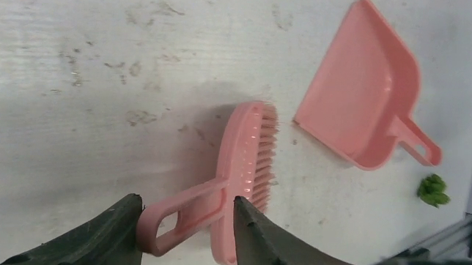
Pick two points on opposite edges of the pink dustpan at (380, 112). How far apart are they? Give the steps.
True size ~ 13.0 cm
Endpoints: (354, 163), (410, 54)
Apparent size = sqrt((410 - 354)**2 + (163 - 54)**2) = 123 px
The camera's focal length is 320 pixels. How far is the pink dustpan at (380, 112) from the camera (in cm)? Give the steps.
Depth = focal length * true size / apparent size = 320 * 13.0 / 123 = 33.8 cm
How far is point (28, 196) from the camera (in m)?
0.192
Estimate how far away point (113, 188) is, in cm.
22.0
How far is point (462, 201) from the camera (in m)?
0.574
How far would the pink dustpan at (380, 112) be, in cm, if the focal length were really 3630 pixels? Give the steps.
Depth = focal length * true size / apparent size = 3630 * 13.0 / 123 = 383.7 cm
